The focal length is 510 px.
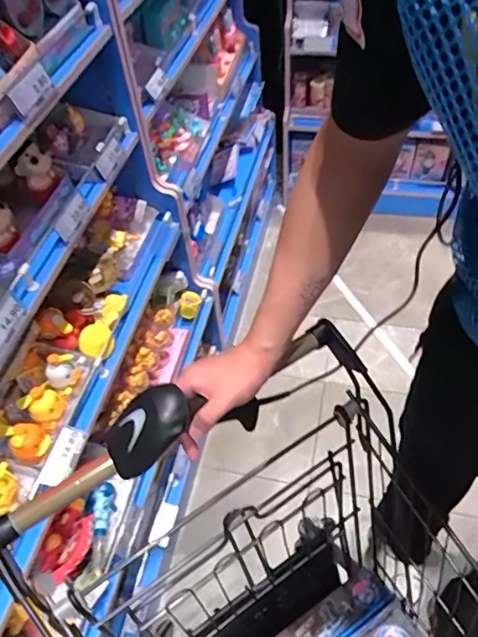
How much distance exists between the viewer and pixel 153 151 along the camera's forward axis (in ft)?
3.705

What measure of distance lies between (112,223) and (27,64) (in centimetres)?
43.4

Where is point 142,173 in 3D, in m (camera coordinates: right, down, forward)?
(-0.207, -0.310, 1.105)

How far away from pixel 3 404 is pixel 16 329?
0.202 meters

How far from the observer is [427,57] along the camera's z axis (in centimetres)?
27.6

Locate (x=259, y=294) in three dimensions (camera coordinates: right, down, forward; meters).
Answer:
(0.077, -0.091, 1.916)

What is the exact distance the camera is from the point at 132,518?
1.018 m

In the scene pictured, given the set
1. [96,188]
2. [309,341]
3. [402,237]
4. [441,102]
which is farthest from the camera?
[402,237]

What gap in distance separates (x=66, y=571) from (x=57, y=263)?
0.527 metres

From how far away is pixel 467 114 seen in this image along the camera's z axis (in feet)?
0.914

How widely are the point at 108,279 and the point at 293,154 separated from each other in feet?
3.997

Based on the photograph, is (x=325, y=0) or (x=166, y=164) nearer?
(x=166, y=164)

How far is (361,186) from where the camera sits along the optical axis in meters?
0.519

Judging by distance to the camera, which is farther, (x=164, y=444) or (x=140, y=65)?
(x=140, y=65)

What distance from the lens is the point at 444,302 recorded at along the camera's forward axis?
602 mm

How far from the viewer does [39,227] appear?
2.655ft

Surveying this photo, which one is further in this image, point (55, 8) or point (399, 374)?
point (399, 374)

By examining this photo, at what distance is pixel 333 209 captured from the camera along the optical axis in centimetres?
51.5

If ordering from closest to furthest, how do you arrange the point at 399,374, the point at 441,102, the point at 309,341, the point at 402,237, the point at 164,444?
the point at 441,102 < the point at 164,444 < the point at 309,341 < the point at 399,374 < the point at 402,237

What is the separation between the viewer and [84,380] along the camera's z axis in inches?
36.04

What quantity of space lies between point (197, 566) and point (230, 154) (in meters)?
1.202

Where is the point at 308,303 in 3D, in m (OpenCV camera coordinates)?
(0.076, -0.016, 0.557)

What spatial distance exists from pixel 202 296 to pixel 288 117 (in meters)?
0.876
